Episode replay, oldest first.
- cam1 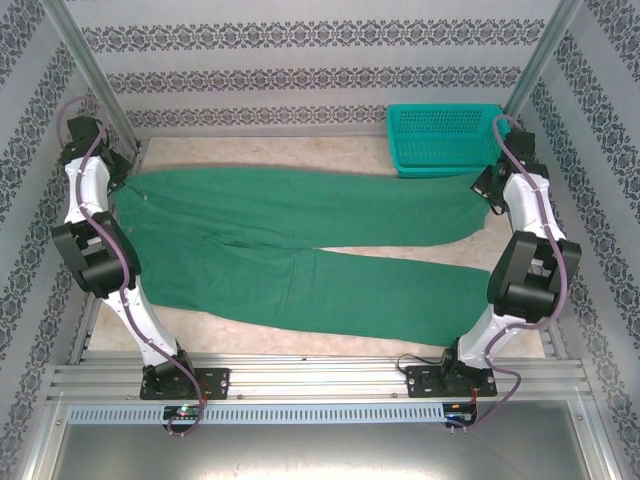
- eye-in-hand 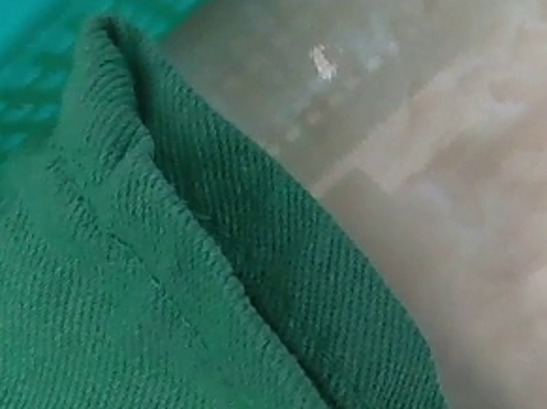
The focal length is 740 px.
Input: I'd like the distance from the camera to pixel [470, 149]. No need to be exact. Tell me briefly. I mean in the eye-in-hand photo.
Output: That's 20 cm.
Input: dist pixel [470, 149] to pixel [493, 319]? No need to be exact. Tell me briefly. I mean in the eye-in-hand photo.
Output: approx 5 cm
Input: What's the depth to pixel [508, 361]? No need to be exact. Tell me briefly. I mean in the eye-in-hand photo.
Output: It's about 19 cm away.
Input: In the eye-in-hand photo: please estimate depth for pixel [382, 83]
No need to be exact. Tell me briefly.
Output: Its depth is about 20 cm.
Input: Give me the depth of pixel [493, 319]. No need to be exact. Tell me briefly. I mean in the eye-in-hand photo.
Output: Around 19 cm.
